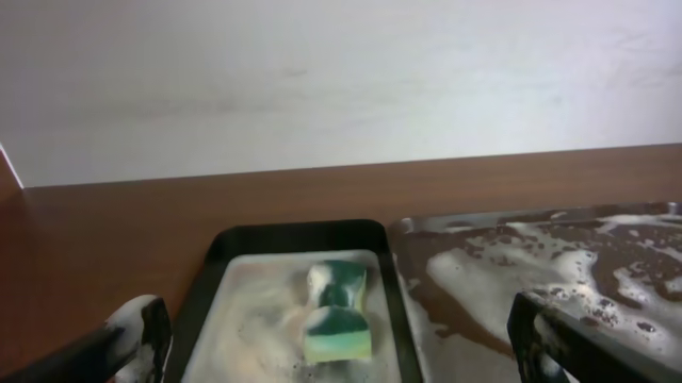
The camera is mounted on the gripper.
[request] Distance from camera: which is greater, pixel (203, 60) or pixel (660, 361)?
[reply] Pixel (203, 60).
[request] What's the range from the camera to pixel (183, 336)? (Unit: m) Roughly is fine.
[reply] 0.29 m.
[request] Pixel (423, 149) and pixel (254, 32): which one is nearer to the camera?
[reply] Pixel (254, 32).
